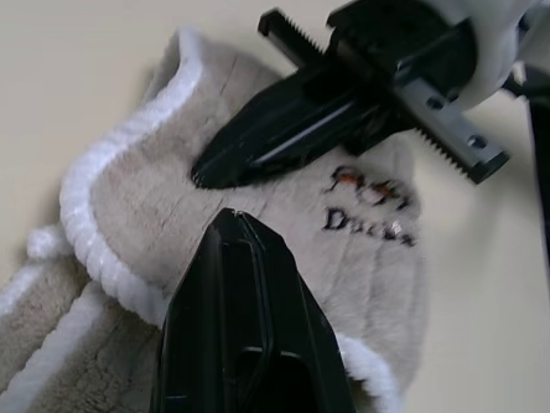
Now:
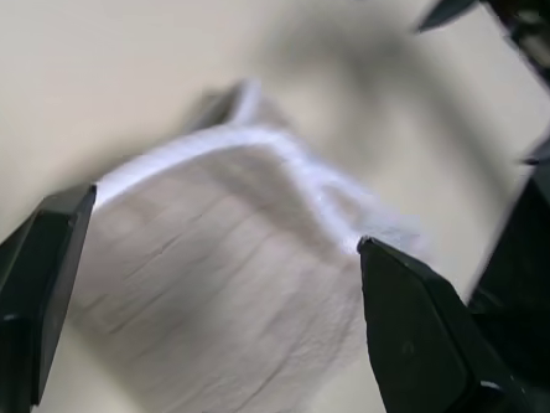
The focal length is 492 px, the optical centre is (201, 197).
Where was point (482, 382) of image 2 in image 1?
on the gripper
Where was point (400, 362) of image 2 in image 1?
on the gripper
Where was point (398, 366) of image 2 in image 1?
on the gripper
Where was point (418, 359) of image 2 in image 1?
on the gripper
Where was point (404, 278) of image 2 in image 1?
on the gripper
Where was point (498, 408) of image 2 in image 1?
on the gripper
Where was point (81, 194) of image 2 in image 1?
on the gripper
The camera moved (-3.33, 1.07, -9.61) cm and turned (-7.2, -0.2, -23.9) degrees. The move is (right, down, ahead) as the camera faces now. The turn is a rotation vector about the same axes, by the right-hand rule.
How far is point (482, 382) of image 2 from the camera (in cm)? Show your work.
Same point in image 1: it moves with the camera, so can't triangulate
Depth by eye ~ 7.8 cm
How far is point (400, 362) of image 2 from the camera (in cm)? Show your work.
Same point in image 1: it moves with the camera, so can't triangulate
Depth by eye ~ 10.0 cm
